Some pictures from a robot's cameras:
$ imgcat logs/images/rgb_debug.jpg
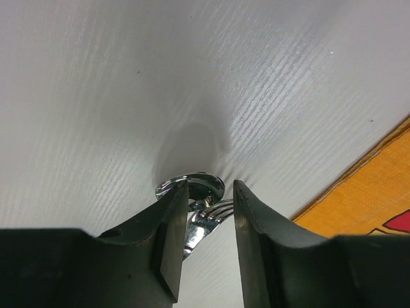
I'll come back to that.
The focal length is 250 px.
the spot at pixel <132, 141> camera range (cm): 15.0
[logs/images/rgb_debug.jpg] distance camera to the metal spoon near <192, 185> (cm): 16.7
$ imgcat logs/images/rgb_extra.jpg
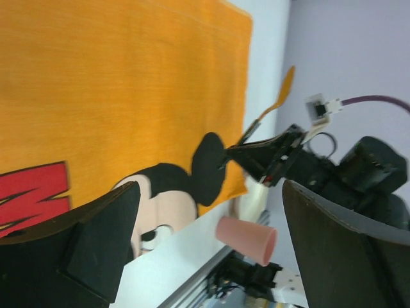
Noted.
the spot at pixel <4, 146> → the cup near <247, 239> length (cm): 47.8
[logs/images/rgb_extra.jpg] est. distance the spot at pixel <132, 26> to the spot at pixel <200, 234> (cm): 41.7
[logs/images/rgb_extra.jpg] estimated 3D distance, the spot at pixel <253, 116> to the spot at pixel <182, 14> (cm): 34.0
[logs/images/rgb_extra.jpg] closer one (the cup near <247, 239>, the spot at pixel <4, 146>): spot at pixel <4, 146>
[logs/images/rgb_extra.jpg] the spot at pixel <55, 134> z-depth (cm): 25.3
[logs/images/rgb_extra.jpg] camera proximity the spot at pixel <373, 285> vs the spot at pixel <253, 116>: spot at pixel <373, 285>
